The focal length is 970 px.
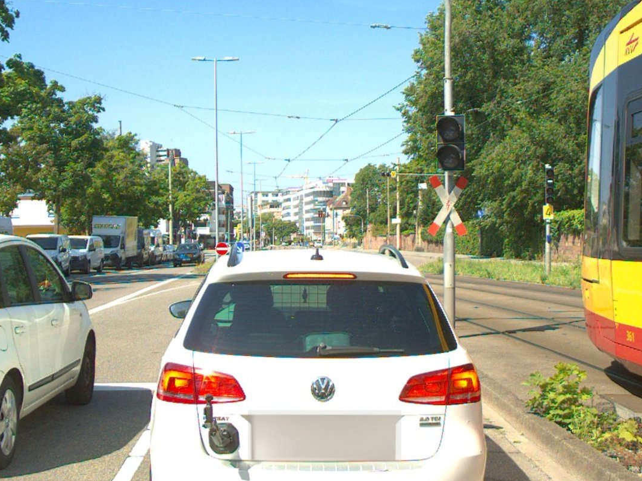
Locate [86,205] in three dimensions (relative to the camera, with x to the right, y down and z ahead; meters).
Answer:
(-15.75, -2.25, 64.98)

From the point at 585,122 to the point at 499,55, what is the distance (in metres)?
47.3

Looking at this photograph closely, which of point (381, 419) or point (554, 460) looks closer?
point (381, 419)

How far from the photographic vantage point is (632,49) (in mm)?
8213

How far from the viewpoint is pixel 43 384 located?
7.18m

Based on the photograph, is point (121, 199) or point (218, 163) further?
point (121, 199)

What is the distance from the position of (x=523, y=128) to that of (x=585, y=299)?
4409cm

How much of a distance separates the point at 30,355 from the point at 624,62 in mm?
5403

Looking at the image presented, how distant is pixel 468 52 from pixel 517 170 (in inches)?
292

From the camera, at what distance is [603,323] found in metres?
8.87

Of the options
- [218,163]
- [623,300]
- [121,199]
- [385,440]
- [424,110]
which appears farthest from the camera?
[121,199]

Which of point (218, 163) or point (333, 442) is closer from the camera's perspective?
point (333, 442)

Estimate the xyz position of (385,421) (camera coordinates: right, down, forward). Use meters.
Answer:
(0.29, 0.77, 4.38)

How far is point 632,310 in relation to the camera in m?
8.18

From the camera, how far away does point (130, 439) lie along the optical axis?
24.4 ft

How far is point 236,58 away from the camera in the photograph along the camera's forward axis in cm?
4866

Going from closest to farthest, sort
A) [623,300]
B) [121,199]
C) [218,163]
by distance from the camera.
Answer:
[623,300] → [218,163] → [121,199]

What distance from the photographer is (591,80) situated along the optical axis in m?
9.35

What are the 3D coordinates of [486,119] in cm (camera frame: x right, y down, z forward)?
(981, -684, 5796)

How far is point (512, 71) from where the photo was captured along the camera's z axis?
5644 centimetres

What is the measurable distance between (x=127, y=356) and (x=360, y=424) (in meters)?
8.76

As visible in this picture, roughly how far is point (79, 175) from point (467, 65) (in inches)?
907

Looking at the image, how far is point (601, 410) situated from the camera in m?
7.82
